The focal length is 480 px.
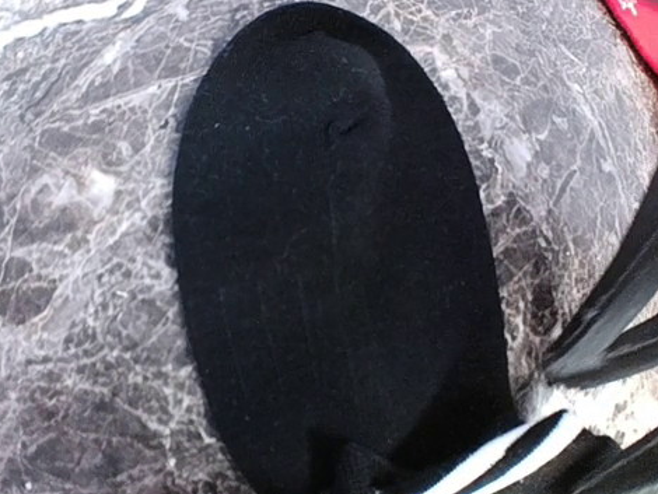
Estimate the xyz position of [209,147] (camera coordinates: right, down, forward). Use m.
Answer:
(-0.026, -0.022, 0.102)

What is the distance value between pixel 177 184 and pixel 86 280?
0.028m

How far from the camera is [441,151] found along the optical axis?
118 mm

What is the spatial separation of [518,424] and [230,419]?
7.2 cm

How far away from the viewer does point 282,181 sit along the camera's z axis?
0.105 metres

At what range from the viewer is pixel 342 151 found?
0.109 meters

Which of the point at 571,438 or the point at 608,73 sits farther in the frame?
the point at 608,73

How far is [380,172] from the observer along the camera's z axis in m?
0.111

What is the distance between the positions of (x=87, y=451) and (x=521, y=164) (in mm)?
131

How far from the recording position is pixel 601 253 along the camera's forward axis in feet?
0.436

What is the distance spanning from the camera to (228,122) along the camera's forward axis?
0.340 feet

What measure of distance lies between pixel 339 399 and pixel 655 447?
0.067 meters

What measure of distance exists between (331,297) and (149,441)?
5.0 centimetres

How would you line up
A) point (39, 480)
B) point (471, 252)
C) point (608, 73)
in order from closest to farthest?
point (39, 480) < point (471, 252) < point (608, 73)

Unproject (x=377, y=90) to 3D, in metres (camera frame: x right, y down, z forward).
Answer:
(0.012, -0.039, 0.115)

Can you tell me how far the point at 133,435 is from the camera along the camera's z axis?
3.50 inches

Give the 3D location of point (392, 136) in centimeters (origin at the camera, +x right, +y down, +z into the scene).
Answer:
(1.6, -2.7, 11.4)

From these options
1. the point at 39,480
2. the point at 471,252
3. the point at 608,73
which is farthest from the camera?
the point at 608,73

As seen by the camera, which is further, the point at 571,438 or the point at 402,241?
the point at 402,241

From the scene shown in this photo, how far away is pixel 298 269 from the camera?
103mm

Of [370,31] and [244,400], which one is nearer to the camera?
[244,400]

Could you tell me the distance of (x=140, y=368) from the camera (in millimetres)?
92

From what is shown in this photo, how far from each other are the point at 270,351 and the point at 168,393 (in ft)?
0.077
